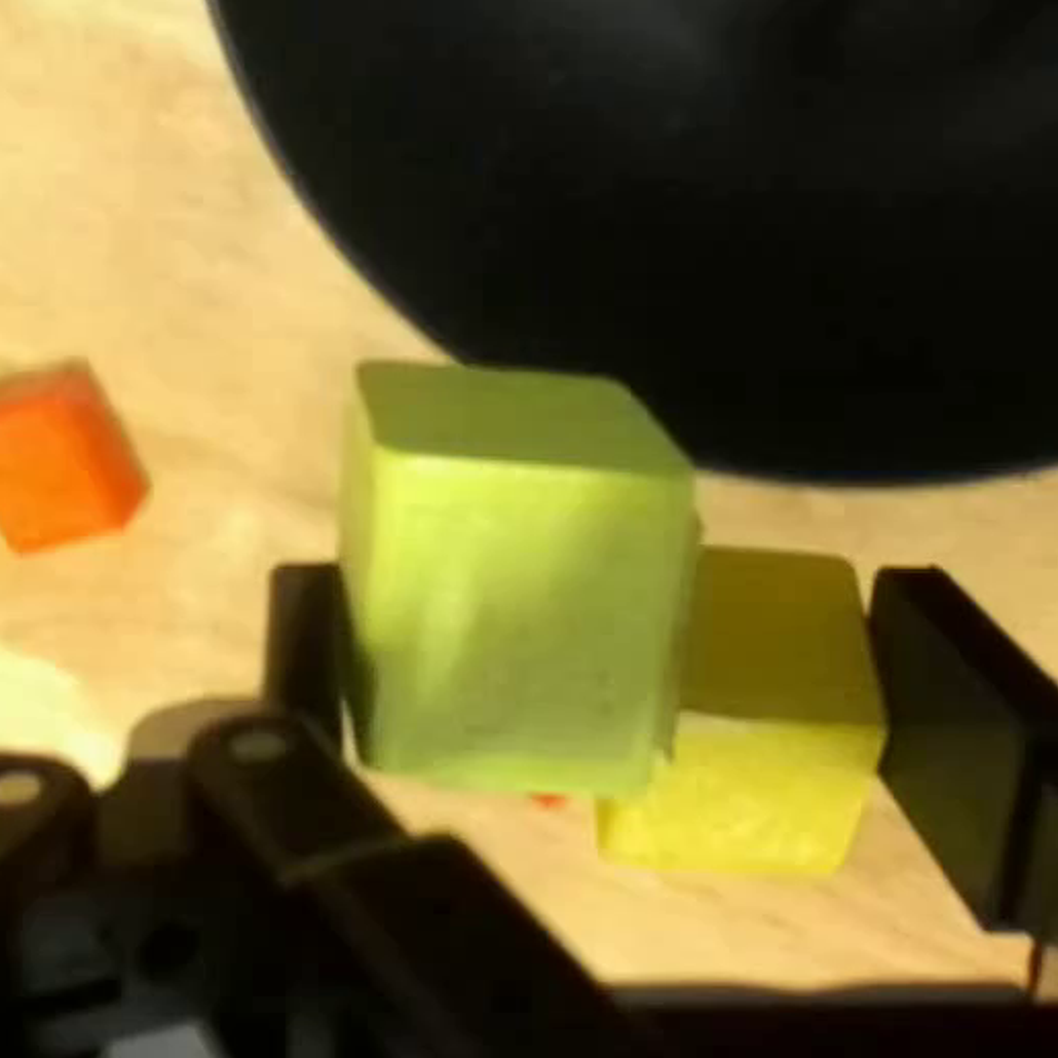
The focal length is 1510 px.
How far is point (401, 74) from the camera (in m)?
0.212
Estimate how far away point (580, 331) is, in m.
0.222
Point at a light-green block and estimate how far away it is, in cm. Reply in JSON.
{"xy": [504, 625], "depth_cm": 14.0}
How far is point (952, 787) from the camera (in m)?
0.145
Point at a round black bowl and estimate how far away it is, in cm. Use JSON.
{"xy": [886, 130], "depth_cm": 24.4}
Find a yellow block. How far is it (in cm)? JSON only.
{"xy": [754, 785], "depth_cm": 15.4}
